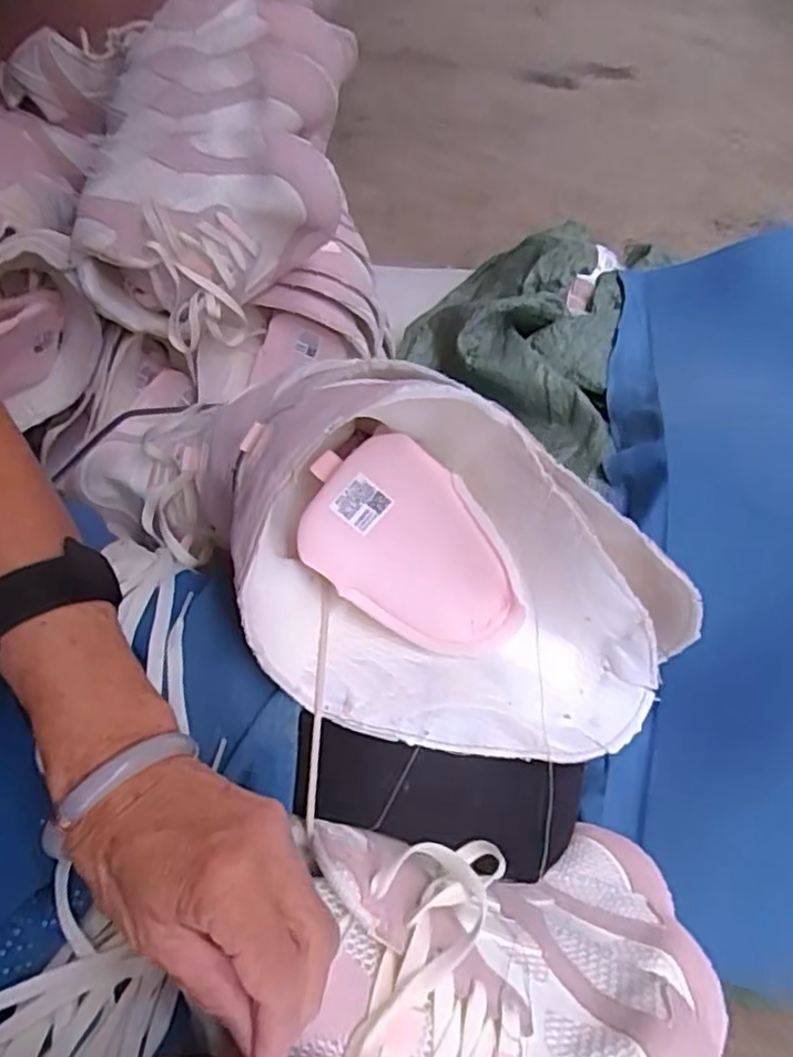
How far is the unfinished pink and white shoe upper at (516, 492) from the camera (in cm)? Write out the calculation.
Endpoints: (235, 590), (696, 590)
Physical size ≈ 21.7 cm
Size in the image = 696 − 235 = 461 px
Focal length ≈ 710 px
Depth = focal length × physical size ÷ size in the image = 710 × 21.7 ÷ 461 = 33.4 cm
